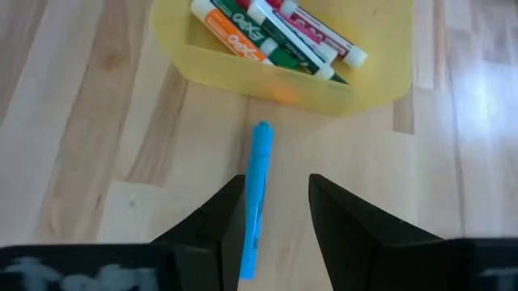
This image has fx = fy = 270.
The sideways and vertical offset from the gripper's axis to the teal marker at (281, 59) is 9 mm right and 45 mm up.
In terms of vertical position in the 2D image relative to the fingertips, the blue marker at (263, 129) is further up.
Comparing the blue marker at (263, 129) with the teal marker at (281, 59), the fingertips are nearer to the blue marker.
